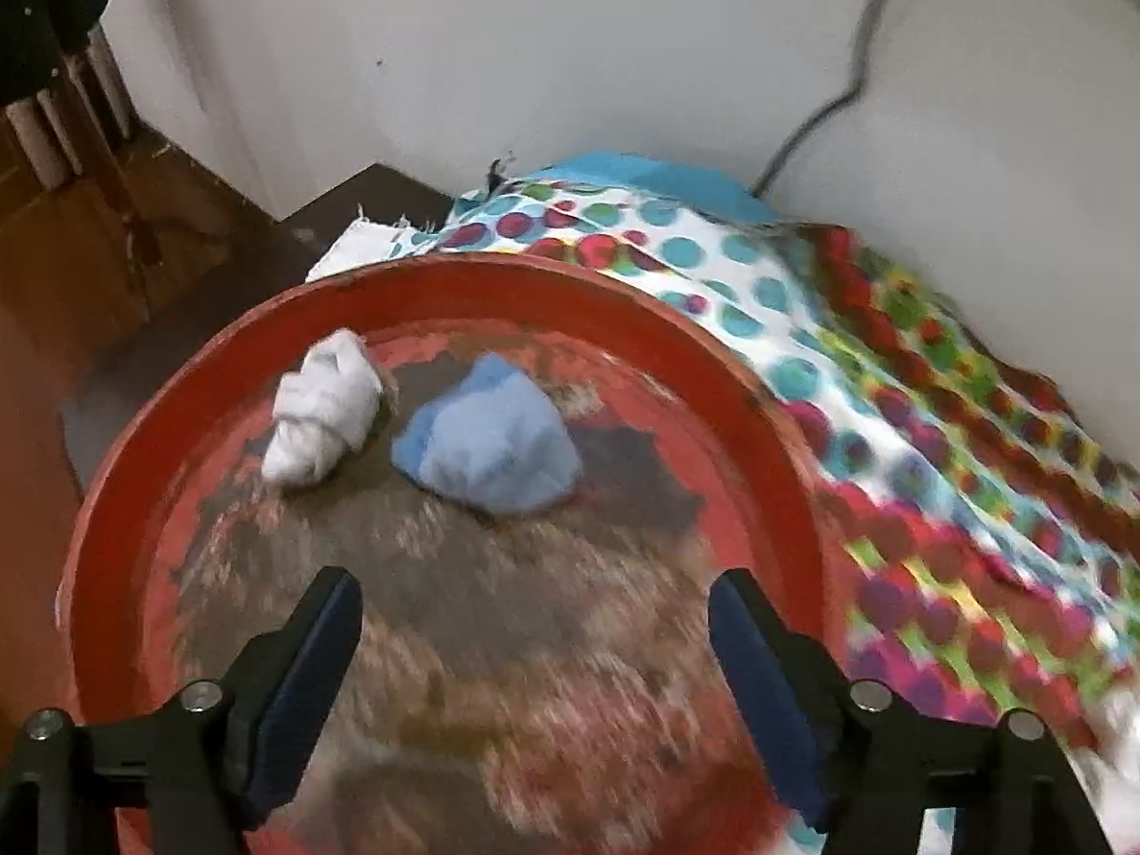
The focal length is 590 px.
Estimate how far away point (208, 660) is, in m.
0.215
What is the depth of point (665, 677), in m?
0.210
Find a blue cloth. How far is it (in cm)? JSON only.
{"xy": [489, 443], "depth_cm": 22.1}
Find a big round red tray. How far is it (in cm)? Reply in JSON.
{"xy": [533, 786], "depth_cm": 18.9}
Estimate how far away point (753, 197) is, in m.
0.318
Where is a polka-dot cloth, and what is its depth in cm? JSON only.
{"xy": [1012, 560], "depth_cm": 21.4}
